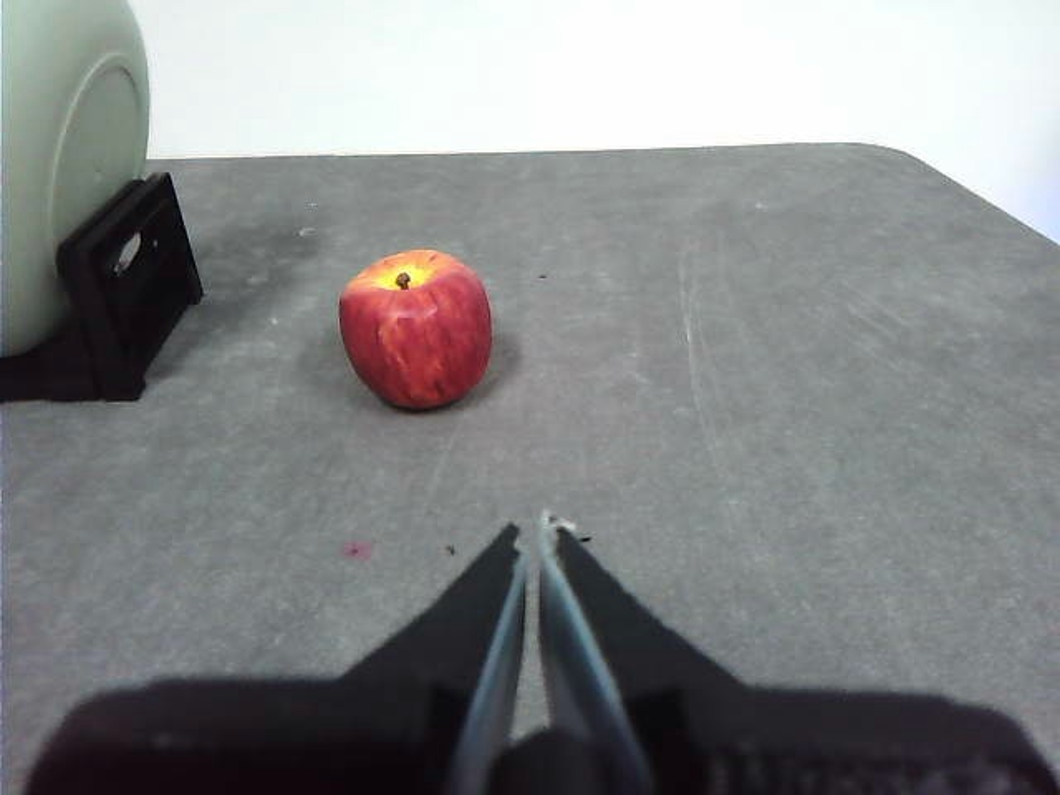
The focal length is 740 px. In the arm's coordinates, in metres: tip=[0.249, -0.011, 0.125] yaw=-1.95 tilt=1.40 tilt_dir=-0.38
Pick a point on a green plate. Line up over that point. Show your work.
Green plate: at (67, 166)
Where the gripper would land: below the picture
Offset right in the picture ≈ -0.209 m
Offset up in the picture ≈ 0.229 m
Picture right, in the arm's axes = (cos(yaw), sin(yaw)) = (cos(-1.95), sin(-1.95)) = (-0.370, -0.929)
Picture up, in the arm's axes = (-sin(yaw), cos(yaw)) = (0.929, -0.370)
Move = offset right * picture right + offset up * picture up = -0.209 * (-0.370, -0.929) + 0.229 * (0.929, -0.370) = (0.290, 0.109) m
Goal = tip + move = (0.249, -0.011) + (0.290, 0.109) = (0.539, 0.098) m
Distance to move = sqrt(0.290^2 + 0.109^2) = 0.310 m
Already lined up (within 0.02 m)? 0.310 >= 0.02, so no
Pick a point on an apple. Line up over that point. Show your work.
Apple: at (416, 330)
Where the gripper would land: below the picture
Offset right in the picture ≈ -0.057 m
Offset up in the picture ≈ 0.199 m
Picture right, in the arm's axes = (cos(yaw), sin(yaw)) = (cos(-1.95), sin(-1.95)) = (-0.370, -0.929)
Picture up, in the arm's axes = (-sin(yaw), cos(yaw)) = (0.929, -0.370)
Move = offset right * picture right + offset up * picture up = -0.057 * (-0.370, -0.929) + 0.199 * (0.929, -0.370) = (0.206, -0.021) m
Goal = tip + move = (0.249, -0.011) + (0.206, -0.021) = (0.455, -0.032) m
Distance to move = sqrt(0.206^2 + (-0.021)^2) = 0.207 m
Already lined up (within 0.02 m)? 0.207 >= 0.02, so no
